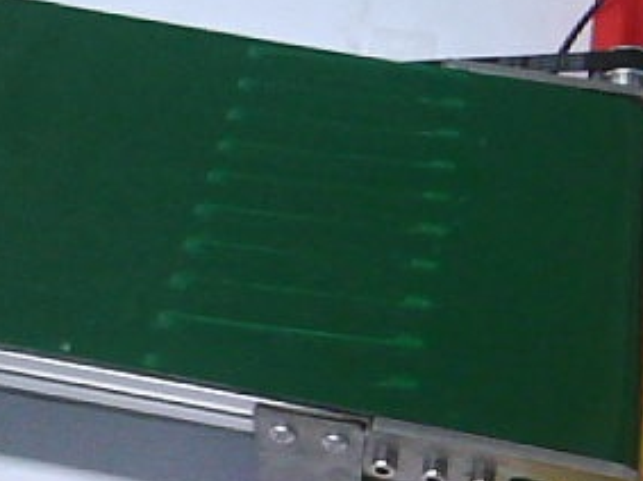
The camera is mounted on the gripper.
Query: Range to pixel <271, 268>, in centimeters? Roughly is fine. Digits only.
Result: 35
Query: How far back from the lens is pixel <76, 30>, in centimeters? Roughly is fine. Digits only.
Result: 41
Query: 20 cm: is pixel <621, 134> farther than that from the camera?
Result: Yes.
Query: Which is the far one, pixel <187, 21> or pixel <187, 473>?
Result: pixel <187, 21>
